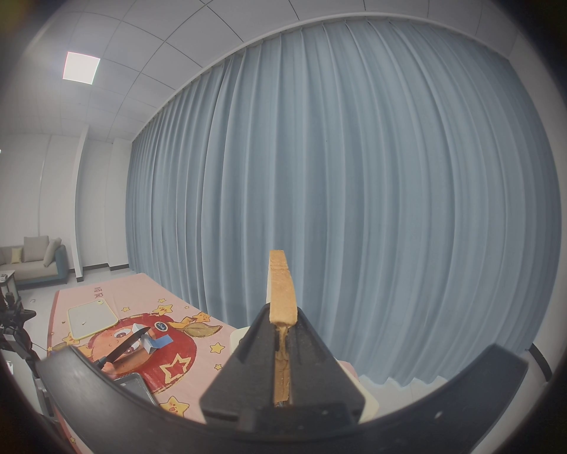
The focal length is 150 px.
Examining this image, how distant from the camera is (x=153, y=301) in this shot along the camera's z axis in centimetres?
49.0

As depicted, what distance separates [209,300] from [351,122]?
1.59 m

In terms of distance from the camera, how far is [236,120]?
1003mm

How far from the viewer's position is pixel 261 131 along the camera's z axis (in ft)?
3.00

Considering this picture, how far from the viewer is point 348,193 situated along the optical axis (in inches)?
27.90

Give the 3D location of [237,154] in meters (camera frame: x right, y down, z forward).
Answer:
(-0.331, -0.520, 1.024)

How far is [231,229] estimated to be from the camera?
1062 mm

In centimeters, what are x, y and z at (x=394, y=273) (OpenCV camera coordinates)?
(56.1, 23.7, 65.4)

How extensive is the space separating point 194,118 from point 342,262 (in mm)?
1800

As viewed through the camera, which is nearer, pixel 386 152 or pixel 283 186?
pixel 386 152

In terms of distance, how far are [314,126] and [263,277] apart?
971 mm

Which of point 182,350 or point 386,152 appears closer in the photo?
point 182,350

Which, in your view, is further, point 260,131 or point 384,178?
point 260,131

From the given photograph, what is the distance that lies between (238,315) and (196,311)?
704 mm

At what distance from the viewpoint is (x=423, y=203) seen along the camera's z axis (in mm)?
567

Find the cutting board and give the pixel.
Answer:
[91,317]

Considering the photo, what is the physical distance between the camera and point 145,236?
1.79 meters
